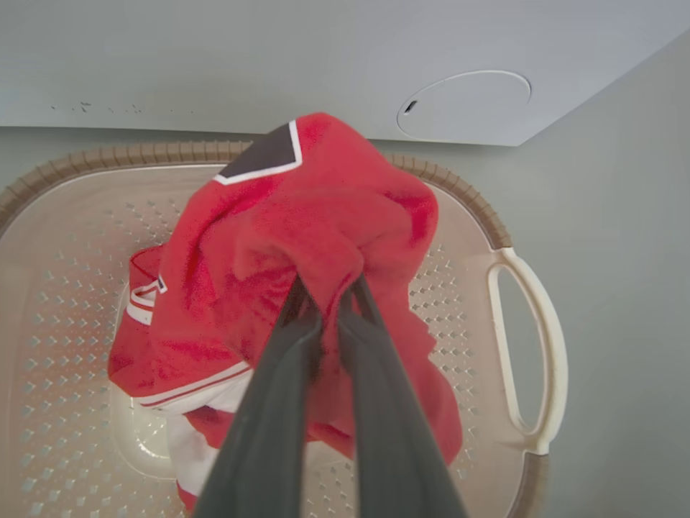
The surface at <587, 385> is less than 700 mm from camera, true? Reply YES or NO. YES
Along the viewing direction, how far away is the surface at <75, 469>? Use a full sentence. The image puts the surface at <75, 469> at a depth of 219 mm.
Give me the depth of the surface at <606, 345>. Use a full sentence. The image puts the surface at <606, 345> at a depth of 400 mm.
